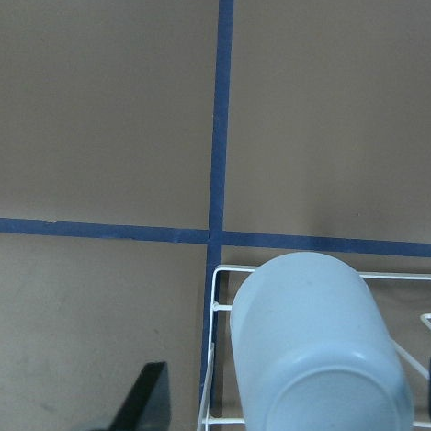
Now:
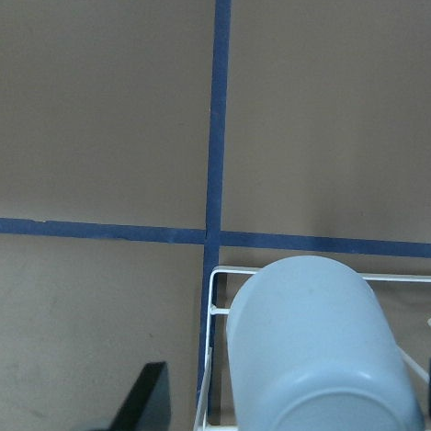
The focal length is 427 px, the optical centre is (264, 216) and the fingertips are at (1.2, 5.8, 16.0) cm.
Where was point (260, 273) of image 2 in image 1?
[261, 268]
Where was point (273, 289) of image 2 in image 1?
[273, 282]
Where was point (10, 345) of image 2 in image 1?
[20, 341]
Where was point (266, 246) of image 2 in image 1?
[266, 246]
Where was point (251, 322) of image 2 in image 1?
[253, 311]
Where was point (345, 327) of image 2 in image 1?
[341, 314]
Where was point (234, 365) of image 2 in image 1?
[238, 352]
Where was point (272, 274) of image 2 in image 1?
[272, 269]
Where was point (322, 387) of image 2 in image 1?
[319, 365]
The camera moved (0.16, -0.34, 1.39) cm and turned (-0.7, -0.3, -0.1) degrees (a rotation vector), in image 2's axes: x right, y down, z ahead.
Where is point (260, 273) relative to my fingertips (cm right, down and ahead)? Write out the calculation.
Same point in image 1: (261, 268)
Lens distortion: small, but the shift is too small to rely on once the turn is undone
Estimated depth ≈ 19.4 cm
Right of the camera = (x - centre x) × depth / focal length = (260 - 264) × 19.4 / 427 = -0.2 cm
Down from the camera = (y - centre y) × depth / focal length = (273 - 216) × 19.4 / 427 = 2.6 cm
Offset = (right, down, depth) - fingertips = (-0.2, 2.6, 19.4) - (1.2, 5.8, 16.0) = (-1.4, -3.2, 3.4) cm
Between the fingers? no
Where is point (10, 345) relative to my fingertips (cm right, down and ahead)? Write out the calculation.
Same point in image 1: (20, 341)
Lens distortion: small
With the camera's turn undone = (20, 341) rotated by (0.7, 0.3, 0.1) degrees = (24, 335)
Parallax in x = 24 - 10 = 14 px
Pixels from centre = 24 - 264 = -240 px
Depth = (focal length × move right - pixels from centre × move ahead) / parallax = (427 × 0.16 - (-240) × 1.39) / 14 = (68.32 - (-333.6)) / 14 = 401.92 / 14 = 28.7 cm
Right of the camera = (x - centre x) × depth / focal length = (10 - 264) × 28.7 / 427 = -17.1 cm
Down from the camera = (y - centre y) × depth / focal length = (345 - 216) × 28.7 / 427 = 8.7 cm
Offset = (right, down, depth) - fingertips = (-17.1, 8.7, 28.7) - (1.2, 5.8, 16.0) = (-18.3, 2.9, 12.7) cm
Between the fingers? no
